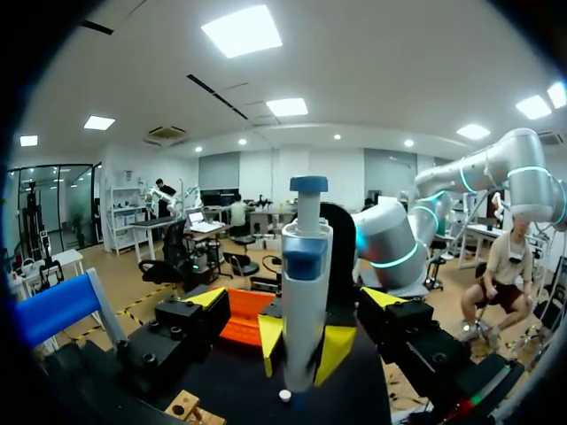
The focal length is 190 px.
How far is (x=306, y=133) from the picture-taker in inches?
153.17

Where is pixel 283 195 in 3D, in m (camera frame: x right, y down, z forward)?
(-0.267, -0.732, 5.206)

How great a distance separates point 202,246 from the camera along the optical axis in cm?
282.1

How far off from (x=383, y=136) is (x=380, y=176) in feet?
4.838

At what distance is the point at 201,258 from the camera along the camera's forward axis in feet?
8.018

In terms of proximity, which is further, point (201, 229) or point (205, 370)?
point (201, 229)

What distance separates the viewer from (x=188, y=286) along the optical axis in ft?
6.599

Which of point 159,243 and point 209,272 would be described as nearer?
point 209,272

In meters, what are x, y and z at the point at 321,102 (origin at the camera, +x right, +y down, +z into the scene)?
(0.455, -1.910, 2.552)

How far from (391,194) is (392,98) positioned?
10.845 ft

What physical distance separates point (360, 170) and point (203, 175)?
4957 millimetres

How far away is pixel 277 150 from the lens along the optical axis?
5.294 meters

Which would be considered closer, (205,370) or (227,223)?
(205,370)

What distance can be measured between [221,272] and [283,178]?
3292 mm

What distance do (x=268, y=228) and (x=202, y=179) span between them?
3.385 meters

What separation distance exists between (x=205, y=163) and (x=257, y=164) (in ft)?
6.277

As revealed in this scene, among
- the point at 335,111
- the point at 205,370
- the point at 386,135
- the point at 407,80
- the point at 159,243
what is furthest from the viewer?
the point at 159,243

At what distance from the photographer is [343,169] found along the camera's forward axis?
16.416ft

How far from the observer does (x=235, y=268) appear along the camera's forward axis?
1.822 metres

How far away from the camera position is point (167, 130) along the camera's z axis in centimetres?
297.8

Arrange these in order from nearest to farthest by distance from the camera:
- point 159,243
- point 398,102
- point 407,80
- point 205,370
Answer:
1. point 205,370
2. point 407,80
3. point 398,102
4. point 159,243

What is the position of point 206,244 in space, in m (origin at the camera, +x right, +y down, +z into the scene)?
(-1.352, 0.368, 2.738)

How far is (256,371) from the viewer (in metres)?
0.325
